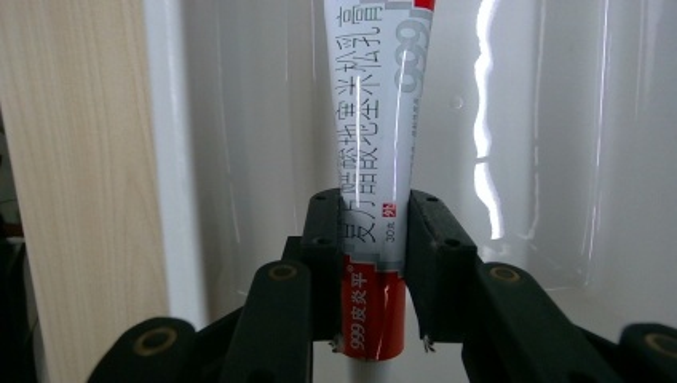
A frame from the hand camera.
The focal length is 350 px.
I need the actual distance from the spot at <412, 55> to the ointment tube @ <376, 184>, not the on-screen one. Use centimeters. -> 3.1 centimeters
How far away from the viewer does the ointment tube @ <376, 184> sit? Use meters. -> 0.086 meters
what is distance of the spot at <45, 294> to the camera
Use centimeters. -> 20.9 centimeters
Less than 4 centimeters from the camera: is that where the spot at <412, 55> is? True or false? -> false
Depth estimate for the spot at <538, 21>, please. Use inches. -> 7.1 inches
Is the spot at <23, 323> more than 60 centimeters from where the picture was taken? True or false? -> false
